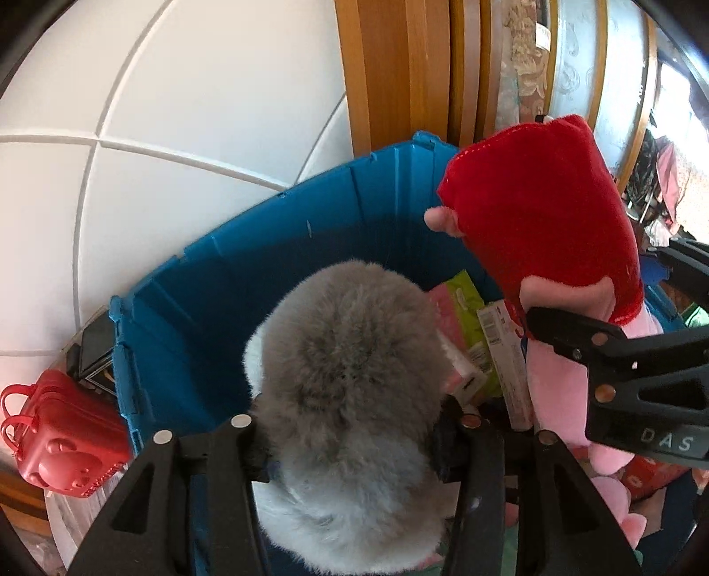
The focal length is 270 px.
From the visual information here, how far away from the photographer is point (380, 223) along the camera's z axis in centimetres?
34.3

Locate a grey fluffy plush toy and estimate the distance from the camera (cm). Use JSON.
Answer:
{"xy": [350, 363], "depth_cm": 8.3}

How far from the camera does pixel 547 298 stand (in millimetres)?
87

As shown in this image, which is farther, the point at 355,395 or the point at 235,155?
the point at 235,155

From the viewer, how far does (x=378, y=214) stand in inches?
13.09

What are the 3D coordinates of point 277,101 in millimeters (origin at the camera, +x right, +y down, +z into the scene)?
(-134, -346, 374)

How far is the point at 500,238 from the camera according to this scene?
10.3 cm

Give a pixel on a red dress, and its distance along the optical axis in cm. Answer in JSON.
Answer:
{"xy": [541, 213], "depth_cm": 8.5}

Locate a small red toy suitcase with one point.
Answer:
(58, 443)

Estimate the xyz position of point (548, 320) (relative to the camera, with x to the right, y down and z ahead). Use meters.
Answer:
(0.081, 0.009, 0.092)

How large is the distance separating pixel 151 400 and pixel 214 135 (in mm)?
404

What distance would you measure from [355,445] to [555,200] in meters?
0.111

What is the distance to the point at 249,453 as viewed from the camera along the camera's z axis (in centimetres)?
7.1

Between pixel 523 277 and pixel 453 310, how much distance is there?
0.218m

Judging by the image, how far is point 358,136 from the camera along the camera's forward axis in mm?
450

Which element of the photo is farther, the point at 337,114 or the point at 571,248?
the point at 337,114

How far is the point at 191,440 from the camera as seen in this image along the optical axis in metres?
0.072

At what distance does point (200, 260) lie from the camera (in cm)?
22.4

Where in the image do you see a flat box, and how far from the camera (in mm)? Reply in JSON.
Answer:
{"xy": [501, 355], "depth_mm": 225}

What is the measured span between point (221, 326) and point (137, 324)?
10.7 cm

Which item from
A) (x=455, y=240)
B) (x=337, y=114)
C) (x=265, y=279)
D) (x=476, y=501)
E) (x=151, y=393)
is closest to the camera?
(x=476, y=501)

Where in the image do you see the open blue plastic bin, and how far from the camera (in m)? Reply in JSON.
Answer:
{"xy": [222, 266], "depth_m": 0.241}
